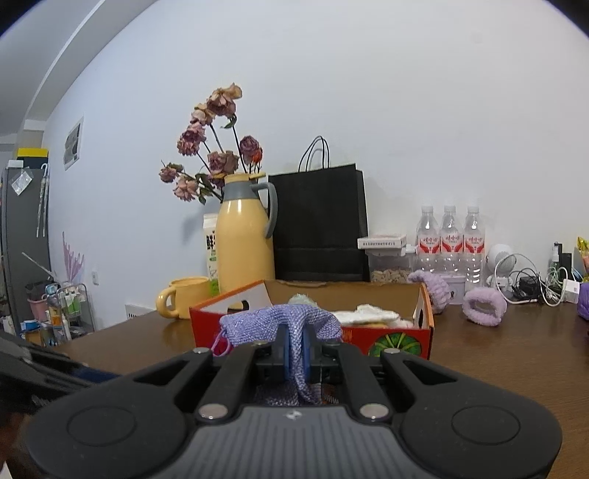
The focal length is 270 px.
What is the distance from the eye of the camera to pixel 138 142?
1085 mm

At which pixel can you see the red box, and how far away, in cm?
(390,339), 27.2 cm

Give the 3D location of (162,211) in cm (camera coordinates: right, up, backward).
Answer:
(-57.0, 23.4, -106.0)

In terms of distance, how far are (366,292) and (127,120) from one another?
1464 mm

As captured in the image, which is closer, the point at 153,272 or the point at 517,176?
the point at 517,176

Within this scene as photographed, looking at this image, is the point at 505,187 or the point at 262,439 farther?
the point at 505,187

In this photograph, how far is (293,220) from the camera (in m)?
0.71

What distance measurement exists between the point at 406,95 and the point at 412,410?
0.82 meters

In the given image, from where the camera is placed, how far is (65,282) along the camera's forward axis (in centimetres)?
159.5

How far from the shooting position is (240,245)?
1.971 ft

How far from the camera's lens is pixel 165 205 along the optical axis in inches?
41.24

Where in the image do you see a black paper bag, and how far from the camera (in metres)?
[320, 224], 0.677 metres

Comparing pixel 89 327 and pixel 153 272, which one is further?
pixel 89 327

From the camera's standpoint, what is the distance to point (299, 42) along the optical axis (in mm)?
710

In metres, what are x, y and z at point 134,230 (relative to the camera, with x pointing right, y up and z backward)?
(-0.784, 0.175, -1.162)

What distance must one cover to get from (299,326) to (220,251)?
1.732ft

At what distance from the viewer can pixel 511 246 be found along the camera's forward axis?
1.864 ft

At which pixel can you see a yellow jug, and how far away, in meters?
[244, 235], 0.600 meters

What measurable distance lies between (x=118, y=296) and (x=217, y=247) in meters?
1.08

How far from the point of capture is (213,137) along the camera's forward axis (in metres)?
0.89

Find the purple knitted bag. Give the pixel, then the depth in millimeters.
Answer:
(296, 320), 130 millimeters
